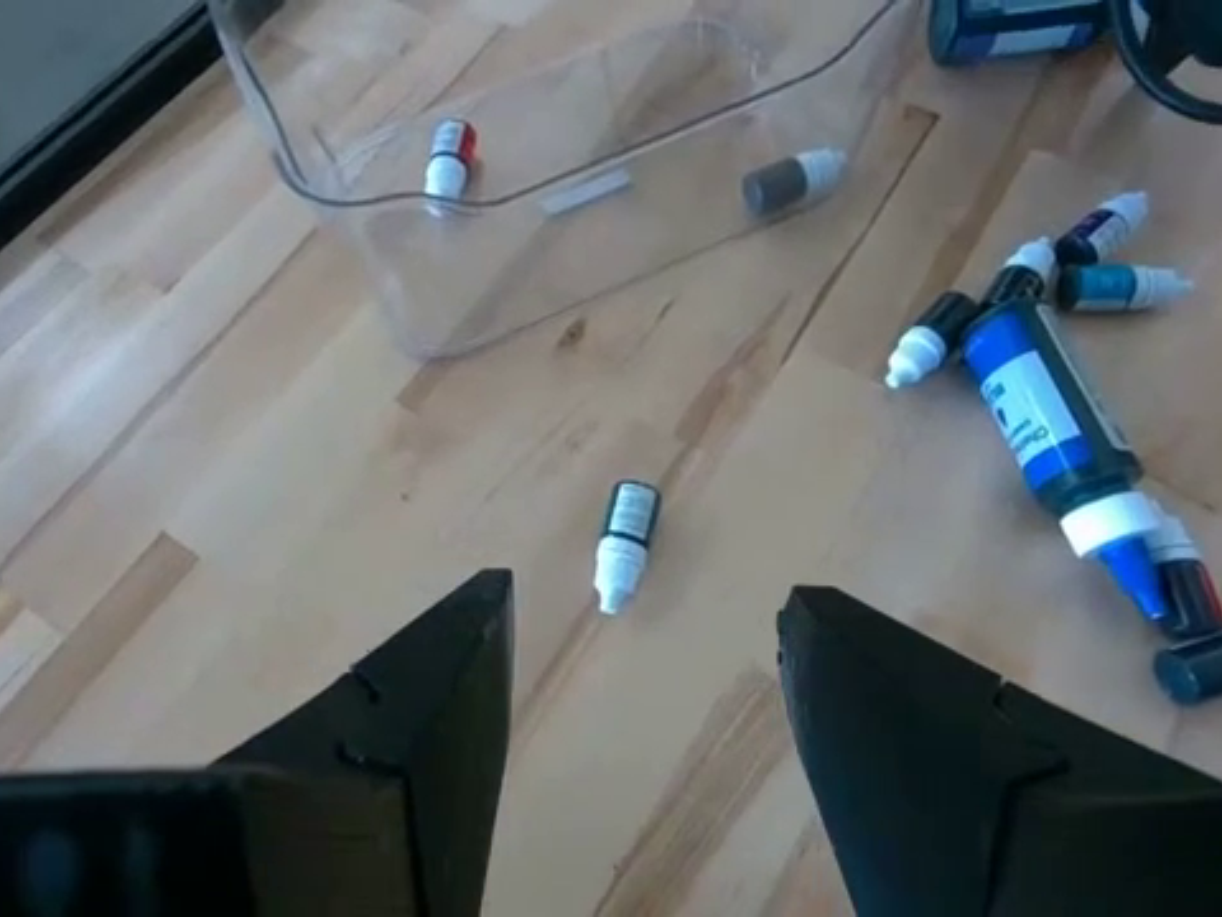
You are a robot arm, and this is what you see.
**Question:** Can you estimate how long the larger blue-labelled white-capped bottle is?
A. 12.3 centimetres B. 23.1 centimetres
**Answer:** A

